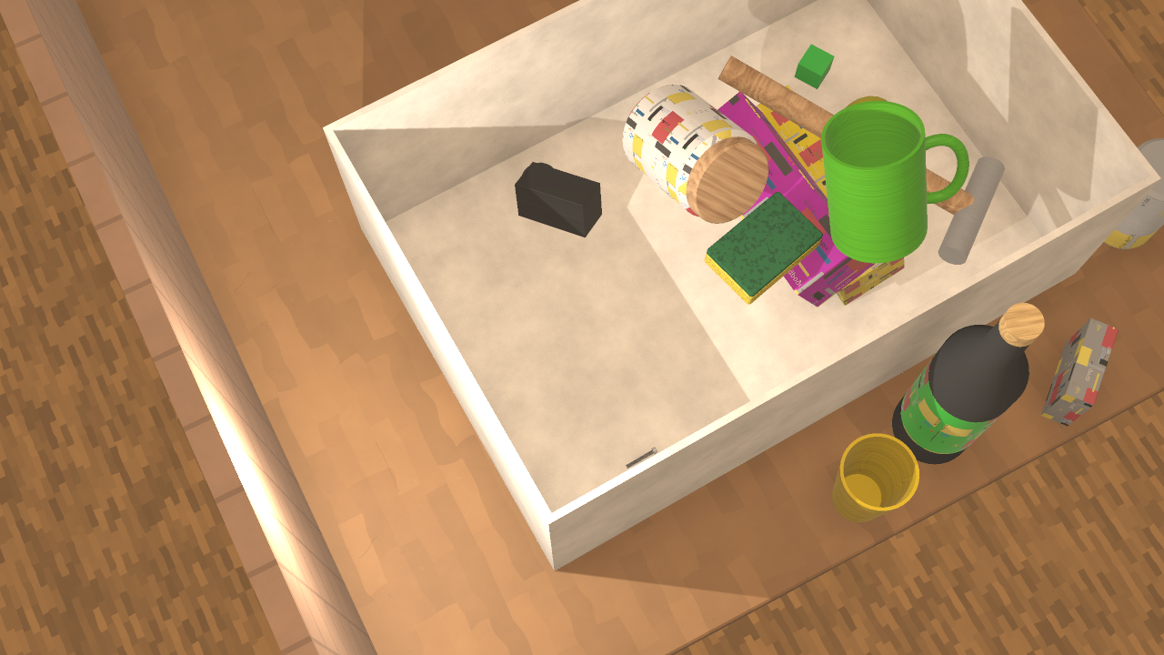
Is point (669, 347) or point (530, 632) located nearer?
point (530, 632)

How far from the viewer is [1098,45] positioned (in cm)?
147.5

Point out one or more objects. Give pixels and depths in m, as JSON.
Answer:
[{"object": "mug", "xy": [884, 195], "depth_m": 1.133}, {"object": "jar", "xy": [695, 154], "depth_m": 1.184}]

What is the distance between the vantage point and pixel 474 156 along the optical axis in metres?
1.385

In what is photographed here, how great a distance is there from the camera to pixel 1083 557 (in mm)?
2216

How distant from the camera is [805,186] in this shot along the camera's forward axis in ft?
4.119

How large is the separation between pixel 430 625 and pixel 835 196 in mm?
533

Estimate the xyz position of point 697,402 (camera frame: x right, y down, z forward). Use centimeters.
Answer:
(11.2, 7.3, 134.2)

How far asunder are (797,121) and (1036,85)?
221mm

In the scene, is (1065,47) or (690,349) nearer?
(690,349)

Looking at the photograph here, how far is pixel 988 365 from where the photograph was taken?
1.111m

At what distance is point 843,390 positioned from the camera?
1267 millimetres

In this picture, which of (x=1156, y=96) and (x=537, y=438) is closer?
(x=537, y=438)

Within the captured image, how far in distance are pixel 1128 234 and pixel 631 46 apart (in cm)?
52.2

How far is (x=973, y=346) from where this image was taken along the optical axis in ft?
3.685

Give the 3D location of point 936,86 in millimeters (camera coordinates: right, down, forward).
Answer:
(370, -251, 1446)

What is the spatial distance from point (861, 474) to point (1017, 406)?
6.72 inches

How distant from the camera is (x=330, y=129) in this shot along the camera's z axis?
3.933 feet
